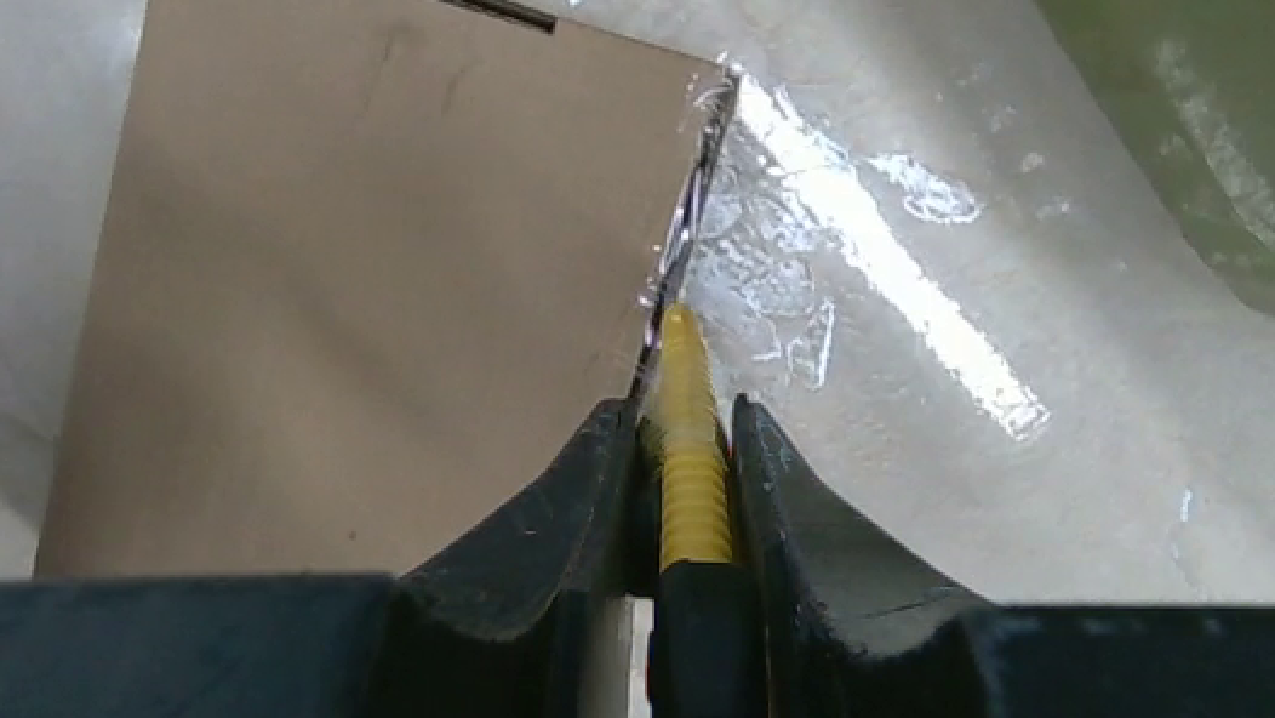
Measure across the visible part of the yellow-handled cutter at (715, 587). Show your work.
Real size ≈ 1.0 cm
Edge pixels: (654, 589), (756, 587)
Size in pixels = √((756 - 654)² + (589 - 587)²) = 102 px
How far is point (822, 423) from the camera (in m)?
0.27
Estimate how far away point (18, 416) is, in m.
0.26
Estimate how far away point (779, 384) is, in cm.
26.4
